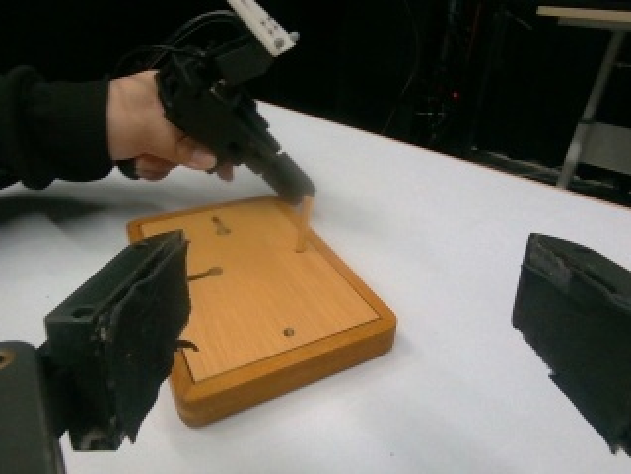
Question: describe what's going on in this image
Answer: A hand in a black sleeve holds a black gripper-like device over a wooden board on a white table, seen between two dark gripper jaws.

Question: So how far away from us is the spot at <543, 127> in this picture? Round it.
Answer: I'd estimate 164 centimetres.

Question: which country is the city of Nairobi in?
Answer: Kenya

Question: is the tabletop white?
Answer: yes, it's white

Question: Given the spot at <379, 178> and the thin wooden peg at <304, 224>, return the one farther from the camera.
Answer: Looks like the spot at <379, 178>.

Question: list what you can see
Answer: hand, black handheld device, wooden board, peg, white table, gripper jaws, table leg

